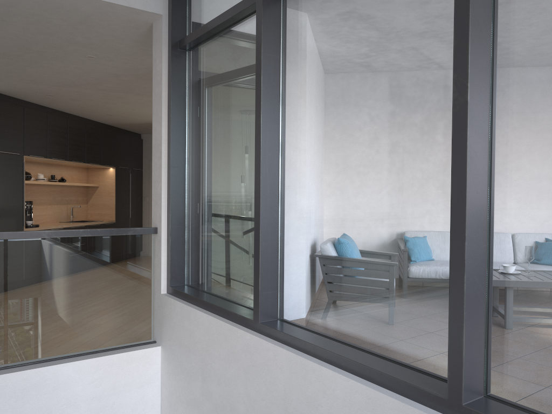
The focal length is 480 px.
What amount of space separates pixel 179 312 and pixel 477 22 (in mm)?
2602

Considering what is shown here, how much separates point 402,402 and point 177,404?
2125 mm

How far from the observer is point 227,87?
3.12m

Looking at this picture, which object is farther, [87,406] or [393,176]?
[87,406]

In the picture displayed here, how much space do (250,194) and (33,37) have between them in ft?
8.82

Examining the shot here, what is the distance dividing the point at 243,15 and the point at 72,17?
61.9 inches

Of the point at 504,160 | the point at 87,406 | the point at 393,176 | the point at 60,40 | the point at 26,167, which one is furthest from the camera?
the point at 26,167

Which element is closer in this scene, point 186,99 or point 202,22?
point 202,22

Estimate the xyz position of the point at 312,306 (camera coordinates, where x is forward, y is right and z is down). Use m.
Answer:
(2.42, 0.18, 0.50)

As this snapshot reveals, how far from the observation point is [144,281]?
365 centimetres

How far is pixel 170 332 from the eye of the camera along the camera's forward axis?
3489mm

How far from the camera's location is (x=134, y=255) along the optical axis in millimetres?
3605

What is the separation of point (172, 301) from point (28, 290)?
95 centimetres

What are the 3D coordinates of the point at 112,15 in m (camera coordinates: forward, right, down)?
(3.60, -1.23, -1.44)

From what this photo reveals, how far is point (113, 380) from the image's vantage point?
11.3ft

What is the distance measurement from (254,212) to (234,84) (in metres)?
0.92

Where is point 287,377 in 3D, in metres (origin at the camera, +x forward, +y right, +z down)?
(2.32, 0.05, 0.83)

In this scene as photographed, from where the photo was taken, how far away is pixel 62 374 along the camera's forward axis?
323 cm

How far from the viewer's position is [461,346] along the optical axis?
159 centimetres

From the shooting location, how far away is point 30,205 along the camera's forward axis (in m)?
7.14

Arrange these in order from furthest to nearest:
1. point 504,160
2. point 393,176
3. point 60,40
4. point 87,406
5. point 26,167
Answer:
point 26,167 > point 60,40 > point 87,406 > point 393,176 > point 504,160

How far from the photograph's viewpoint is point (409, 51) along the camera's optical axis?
6.30 ft

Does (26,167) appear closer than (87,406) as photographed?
No
